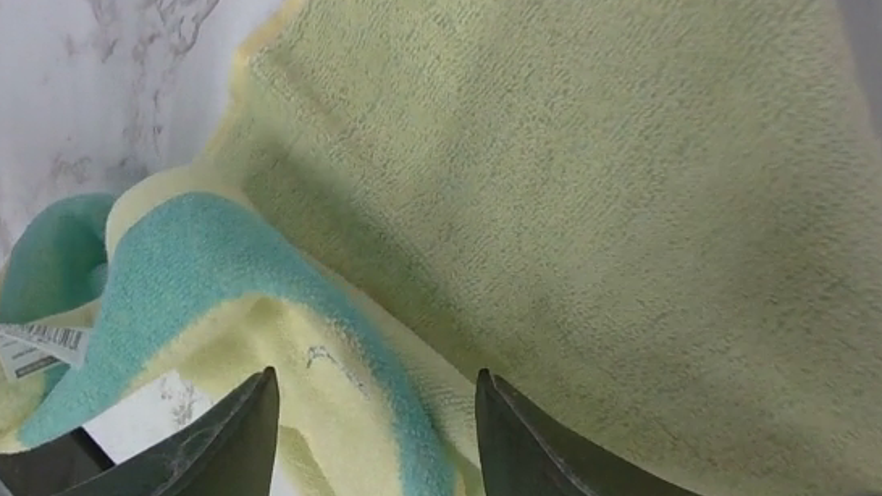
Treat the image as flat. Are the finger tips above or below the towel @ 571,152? below
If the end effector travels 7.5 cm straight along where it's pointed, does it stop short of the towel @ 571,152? no
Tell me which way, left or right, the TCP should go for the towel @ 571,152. right
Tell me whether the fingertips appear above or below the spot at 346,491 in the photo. above
